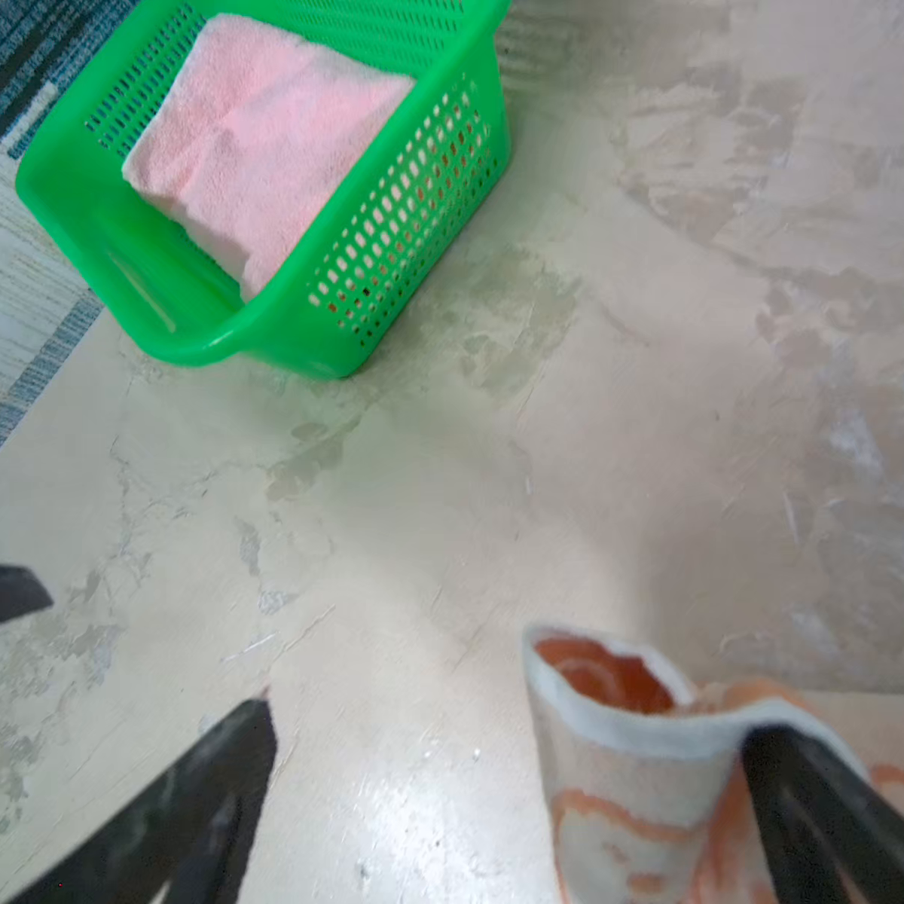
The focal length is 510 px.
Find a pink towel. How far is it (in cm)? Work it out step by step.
Pixel: (272, 114)
Edge pixels: (184, 225), (317, 44)
Apparent span = √((317 − 184)² + (225 − 44)²) = 225 px
Physical span ≈ 17.3 cm
Depth = focal length × physical span / apparent span = 510 × 17.3 / 225 = 39.2 cm
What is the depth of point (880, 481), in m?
0.20
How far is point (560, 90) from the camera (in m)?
0.34
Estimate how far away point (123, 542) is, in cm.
35.2
